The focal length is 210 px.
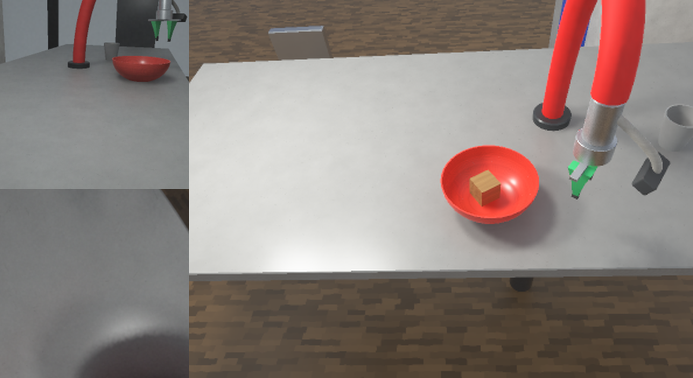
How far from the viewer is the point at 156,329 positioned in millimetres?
203

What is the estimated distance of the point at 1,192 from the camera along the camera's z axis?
186 millimetres

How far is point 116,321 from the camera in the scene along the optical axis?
0.680 ft

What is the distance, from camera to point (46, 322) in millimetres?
219

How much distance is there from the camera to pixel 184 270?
0.18m

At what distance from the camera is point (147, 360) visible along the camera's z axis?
215mm

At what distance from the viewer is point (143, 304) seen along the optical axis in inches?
7.80

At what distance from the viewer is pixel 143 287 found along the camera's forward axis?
0.634ft
